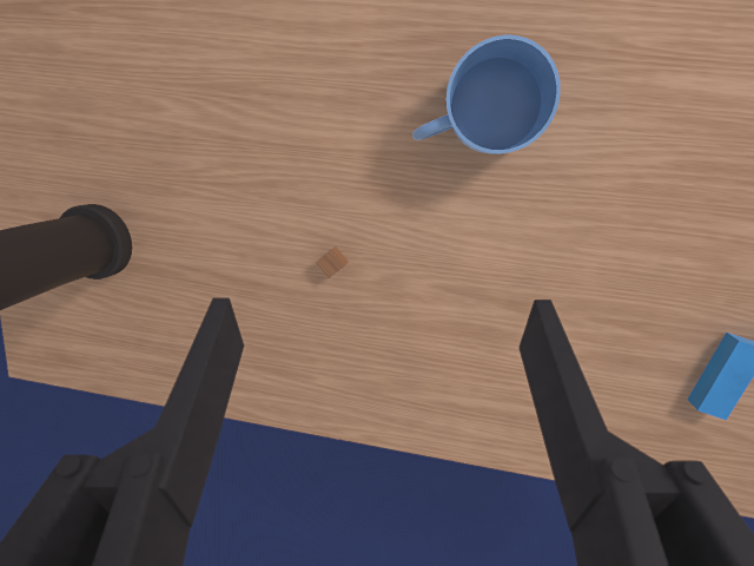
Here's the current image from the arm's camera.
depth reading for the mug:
18 inches
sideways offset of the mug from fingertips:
Right by 5 inches
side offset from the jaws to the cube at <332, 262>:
Left by 2 inches
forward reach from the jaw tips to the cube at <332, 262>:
11 inches
